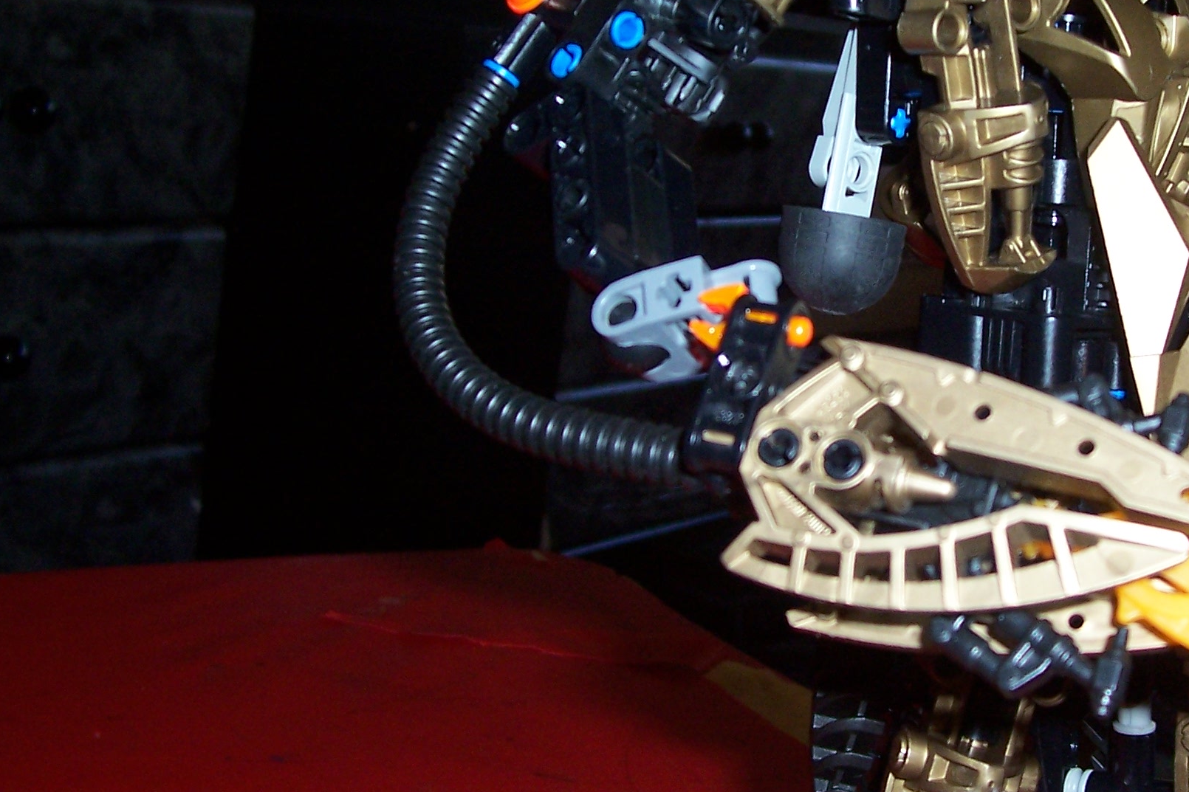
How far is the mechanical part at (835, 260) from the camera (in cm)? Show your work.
Edge pixels: (779, 256), (902, 256)
Physical span: about 2.3 cm
Span in pixels = 902 - 779 = 123 px
Focal length: about 1860 px
Depth = focal length * physical span / span in pixels = 1860 * 2.3 / 123 = 34.8 cm
